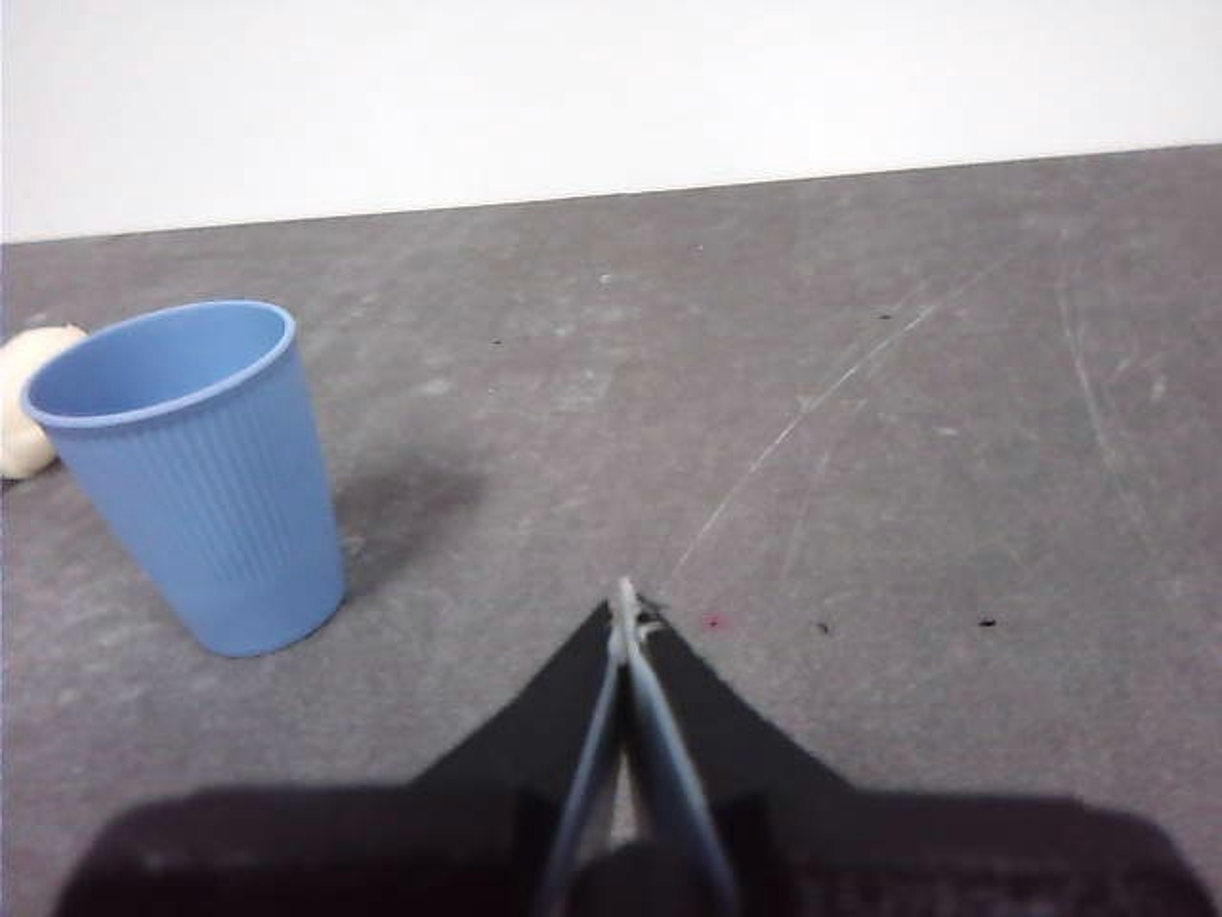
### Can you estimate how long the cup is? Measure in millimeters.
124 millimetres.

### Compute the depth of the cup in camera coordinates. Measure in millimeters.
245 millimetres.

